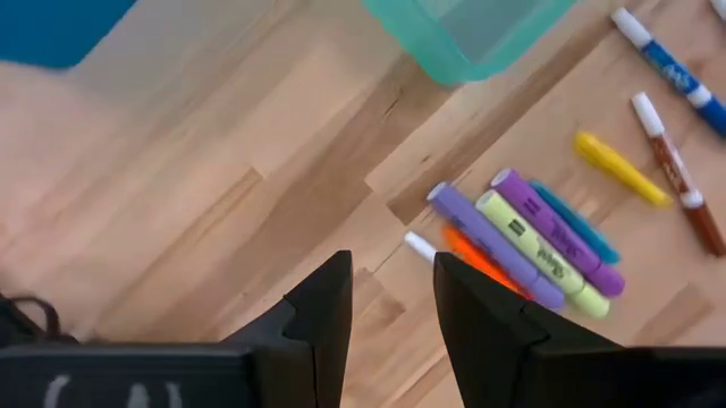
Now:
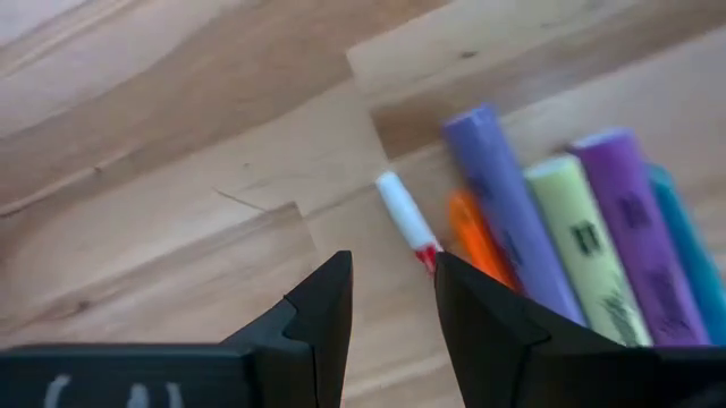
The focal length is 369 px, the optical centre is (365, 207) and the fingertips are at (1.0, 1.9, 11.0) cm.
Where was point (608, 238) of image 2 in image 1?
[526, 222]
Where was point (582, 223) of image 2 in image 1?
[511, 220]
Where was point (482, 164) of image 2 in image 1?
[453, 209]
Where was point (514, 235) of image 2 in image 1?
[482, 238]
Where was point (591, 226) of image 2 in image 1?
[515, 220]
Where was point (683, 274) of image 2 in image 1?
[567, 225]
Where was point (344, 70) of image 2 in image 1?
[366, 190]
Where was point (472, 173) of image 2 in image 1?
[450, 215]
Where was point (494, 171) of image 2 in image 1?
[460, 210]
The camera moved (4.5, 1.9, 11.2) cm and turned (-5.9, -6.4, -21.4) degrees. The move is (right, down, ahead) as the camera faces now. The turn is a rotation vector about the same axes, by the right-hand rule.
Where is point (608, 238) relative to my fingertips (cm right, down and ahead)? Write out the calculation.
In image 1: (526, 222)
Lens distortion: small
Corrected for the turn = (526, 222) rotated by (5.9, 6.4, 21.4) degrees = (565, 253)
Disparity in x = 565 - 608 = -43 px
Pixels from centre = 565 - 365 = 200 px
Depth = (focal length * move right - pixels from centre * move ahead) / disparity = (369 * 4.5 - 200 * 11.2) / (-43) = (1660.5 - 2240) / (-43) = -579.5 / (-43) = 13.5 cm
Right of the camera = (x - centre x) * depth / focal length = (608 - 365) * 13.5 / 369 = 8.9 cm
Down from the camera = (y - centre y) * depth / focal length = (238 - 207) * 13.5 / 369 = 1.1 cm
Offset = (right, down, depth) - fingertips = (8.9, 1.1, 13.5) - (1.0, 1.9, 11.0) = (7.9, -0.8, 2.5) cm
Would the fingertips close on that exact spot? no
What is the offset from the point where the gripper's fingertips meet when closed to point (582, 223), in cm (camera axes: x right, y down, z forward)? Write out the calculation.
In image 1: (511, 220)
Lens distortion: small
Corrected for the turn = (511, 220) rotated by (5.9, 6.4, 21.4) degrees = (550, 245)
Disparity in x = 550 - 582 = -32 px
Pixels from centre = 550 - 365 = 185 px
Depth = (focal length * move right - pixels from centre * move ahead) / disparity = (369 * 4.5 - 185 * 11.2) / (-32) = (1660.5 - 2072) / (-32) = -411.5 / (-32) = 12.9 cm
Right of the camera = (x - centre x) * depth / focal length = (582 - 365) * 12.9 / 369 = 7.6 cm
Down from the camera = (y - centre y) * depth / focal length = (223 - 207) * 12.9 / 369 = 0.6 cm
Offset = (right, down, depth) - fingertips = (7.6, 0.6, 12.9) - (1.0, 1.9, 11.0) = (6.6, -1.3, 1.9) cm
Would the fingertips close on that exact spot? no
